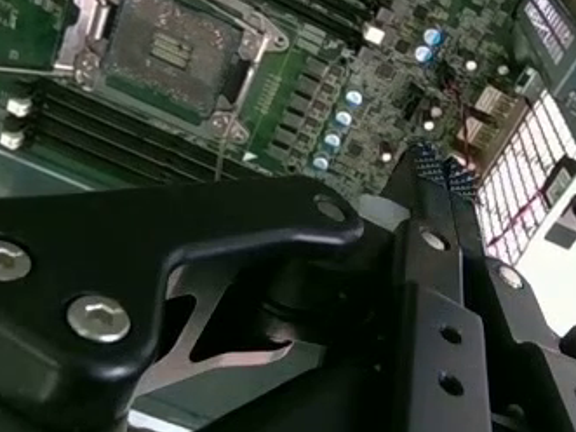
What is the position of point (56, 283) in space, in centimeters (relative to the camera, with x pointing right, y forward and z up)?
(-2.5, 7.9, -0.7)

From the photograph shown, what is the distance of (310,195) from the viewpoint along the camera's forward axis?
11.6 cm

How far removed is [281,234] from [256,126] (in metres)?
0.271

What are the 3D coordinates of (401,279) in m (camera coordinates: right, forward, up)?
(0.017, 0.103, -0.010)

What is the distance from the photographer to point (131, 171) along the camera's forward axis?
0.393m

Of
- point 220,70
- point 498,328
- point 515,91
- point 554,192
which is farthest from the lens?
point 220,70

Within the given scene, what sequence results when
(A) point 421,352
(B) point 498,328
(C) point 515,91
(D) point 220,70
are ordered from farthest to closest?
1. (D) point 220,70
2. (C) point 515,91
3. (B) point 498,328
4. (A) point 421,352

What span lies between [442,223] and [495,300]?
2.4cm

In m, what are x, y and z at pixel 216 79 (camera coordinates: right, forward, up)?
(-0.035, 0.359, 0.069)

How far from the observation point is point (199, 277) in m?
0.096

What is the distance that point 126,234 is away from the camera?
3.56 inches

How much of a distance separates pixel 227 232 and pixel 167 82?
278 mm

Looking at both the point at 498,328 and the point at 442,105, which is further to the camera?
the point at 442,105

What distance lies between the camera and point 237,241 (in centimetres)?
9.9

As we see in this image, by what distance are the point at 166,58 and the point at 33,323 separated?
0.301m

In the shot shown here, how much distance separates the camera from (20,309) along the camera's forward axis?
2.91 inches

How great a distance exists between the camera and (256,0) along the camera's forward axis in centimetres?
33.8

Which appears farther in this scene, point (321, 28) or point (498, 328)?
point (321, 28)

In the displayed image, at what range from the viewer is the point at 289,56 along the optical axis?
34.9 centimetres

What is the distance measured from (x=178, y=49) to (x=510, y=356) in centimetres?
28.9

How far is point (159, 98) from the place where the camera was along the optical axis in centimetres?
36.9

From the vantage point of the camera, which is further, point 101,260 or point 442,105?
point 442,105

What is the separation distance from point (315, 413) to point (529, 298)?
0.179ft
